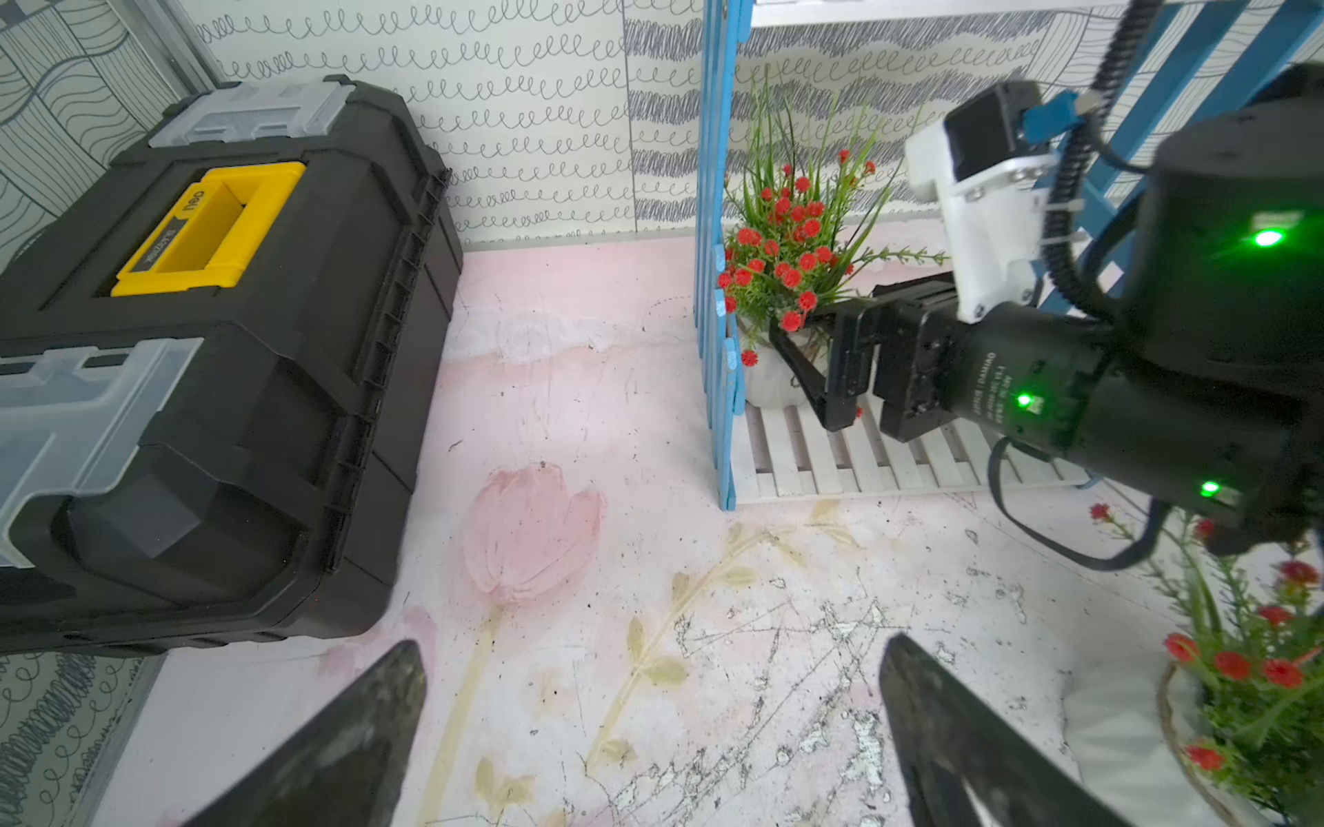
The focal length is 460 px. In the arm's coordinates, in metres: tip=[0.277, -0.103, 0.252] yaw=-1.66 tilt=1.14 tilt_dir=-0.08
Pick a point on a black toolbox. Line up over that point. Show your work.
Black toolbox: pixel (215, 345)
Where the gripper would land: (663, 754)
Gap right in the image ≈ -0.218 m
Gap up in the image ≈ 0.144 m
Image right, in the arm's axes = (cos(yaw), sin(yaw)) = (cos(-1.66), sin(-1.66)) = (-0.089, -0.996)
Image up, in the arm's axes = (-sin(yaw), cos(yaw)) = (0.996, -0.089)
Move = gap right × image right + gap up × image up = -0.218 × (-0.089, -0.996) + 0.144 × (0.996, -0.089) = (0.163, 0.204) m
New position = tip + move = (0.277, -0.103) + (0.163, 0.204) = (0.440, 0.101) m
Length of the move = √(0.163² + 0.204²) = 0.261 m
Lined up before the move (within 0.02 m)? 0.261 ≥ 0.02, so no
